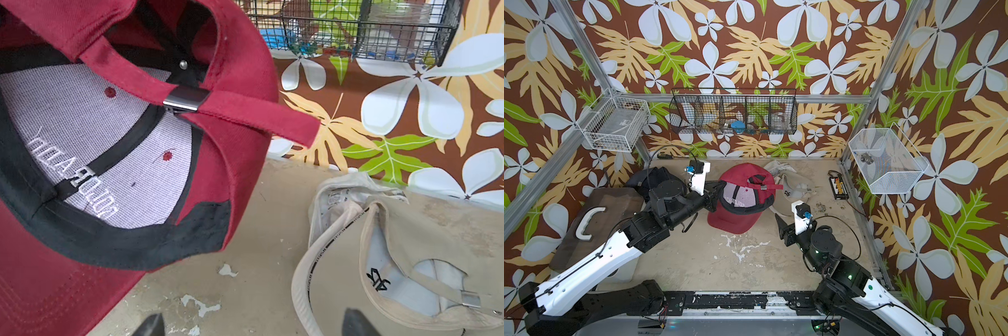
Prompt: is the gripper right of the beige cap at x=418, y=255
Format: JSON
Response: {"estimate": false}

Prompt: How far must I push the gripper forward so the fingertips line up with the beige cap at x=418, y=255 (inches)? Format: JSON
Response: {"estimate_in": 10.1}

